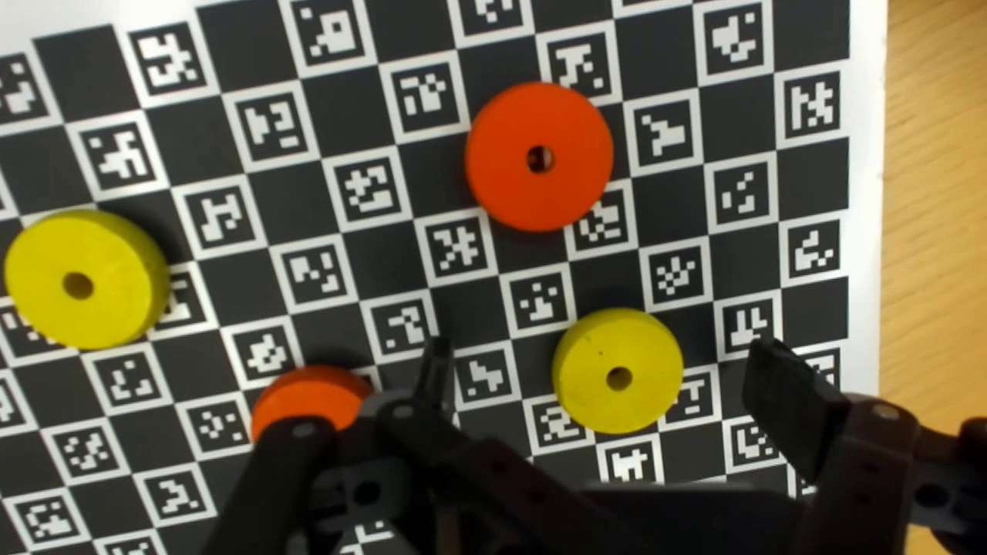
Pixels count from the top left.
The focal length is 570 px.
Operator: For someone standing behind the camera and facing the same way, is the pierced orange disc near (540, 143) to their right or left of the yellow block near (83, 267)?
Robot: right
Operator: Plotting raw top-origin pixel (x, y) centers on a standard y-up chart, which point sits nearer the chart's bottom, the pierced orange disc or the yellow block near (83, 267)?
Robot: the pierced orange disc
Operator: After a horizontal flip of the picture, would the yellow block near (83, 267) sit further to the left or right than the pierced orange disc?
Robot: right
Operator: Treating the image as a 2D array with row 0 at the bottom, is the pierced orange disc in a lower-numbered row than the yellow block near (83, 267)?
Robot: no
